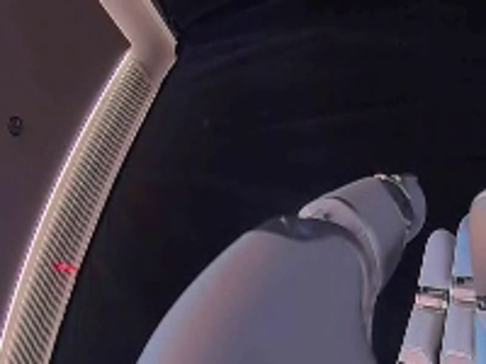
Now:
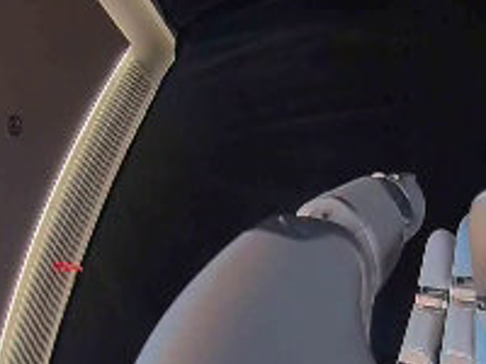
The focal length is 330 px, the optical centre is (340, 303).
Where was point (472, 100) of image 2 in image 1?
[473, 102]
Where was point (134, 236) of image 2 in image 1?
[135, 237]
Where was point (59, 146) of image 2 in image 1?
[60, 147]
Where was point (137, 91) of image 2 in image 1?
[137, 93]
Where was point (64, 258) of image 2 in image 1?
[64, 260]
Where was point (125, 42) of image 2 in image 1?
[125, 43]
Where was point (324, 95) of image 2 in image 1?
[325, 97]
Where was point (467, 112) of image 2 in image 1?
[468, 114]
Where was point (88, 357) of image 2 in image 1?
[88, 359]
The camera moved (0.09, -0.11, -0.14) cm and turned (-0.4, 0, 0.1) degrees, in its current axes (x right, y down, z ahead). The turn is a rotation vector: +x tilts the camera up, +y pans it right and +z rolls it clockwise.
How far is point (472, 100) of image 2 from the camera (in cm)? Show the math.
In image 1: (473, 102)
Lens distortion: too large to triangulate
Estimated depth ≈ 68.8 cm
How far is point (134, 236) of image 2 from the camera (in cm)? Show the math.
In image 1: (135, 237)
Lens distortion: too large to triangulate
Estimated depth ≈ 108.4 cm
